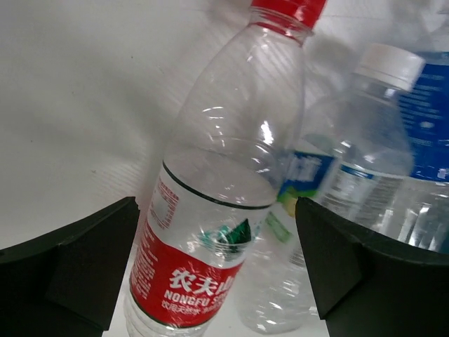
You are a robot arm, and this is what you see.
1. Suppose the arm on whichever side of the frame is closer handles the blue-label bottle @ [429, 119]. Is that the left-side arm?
No
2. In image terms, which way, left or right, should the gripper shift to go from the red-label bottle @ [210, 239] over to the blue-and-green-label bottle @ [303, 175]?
Right
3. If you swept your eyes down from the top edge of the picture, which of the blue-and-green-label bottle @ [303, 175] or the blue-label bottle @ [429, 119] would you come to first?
The blue-label bottle
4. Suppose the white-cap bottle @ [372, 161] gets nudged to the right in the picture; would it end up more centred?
No
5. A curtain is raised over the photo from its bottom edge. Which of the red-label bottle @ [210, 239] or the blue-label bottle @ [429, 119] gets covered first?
The red-label bottle
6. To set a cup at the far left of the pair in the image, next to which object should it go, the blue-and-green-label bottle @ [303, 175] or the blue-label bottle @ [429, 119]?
The blue-and-green-label bottle
